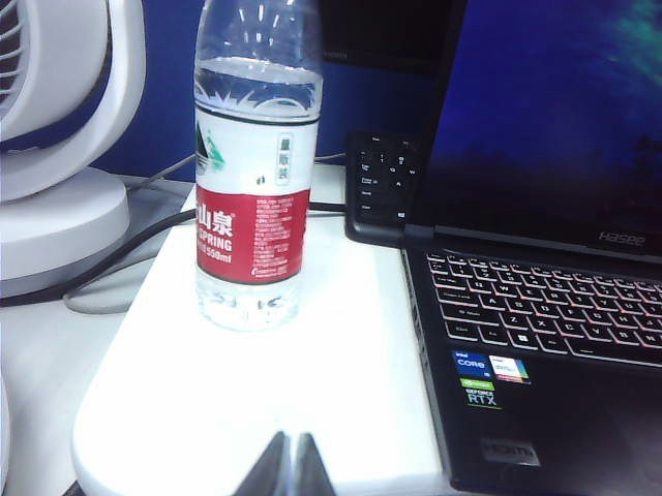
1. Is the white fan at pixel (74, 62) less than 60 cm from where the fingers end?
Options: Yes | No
Yes
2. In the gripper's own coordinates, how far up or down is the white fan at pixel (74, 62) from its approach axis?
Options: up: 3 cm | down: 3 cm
up: 3 cm
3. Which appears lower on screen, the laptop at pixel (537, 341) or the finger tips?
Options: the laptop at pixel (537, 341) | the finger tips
the finger tips
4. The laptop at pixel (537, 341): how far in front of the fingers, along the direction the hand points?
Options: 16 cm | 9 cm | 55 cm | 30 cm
16 cm
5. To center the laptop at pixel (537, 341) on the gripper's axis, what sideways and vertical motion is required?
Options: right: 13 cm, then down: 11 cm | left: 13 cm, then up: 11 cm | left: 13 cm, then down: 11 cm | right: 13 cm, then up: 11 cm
right: 13 cm, then down: 11 cm
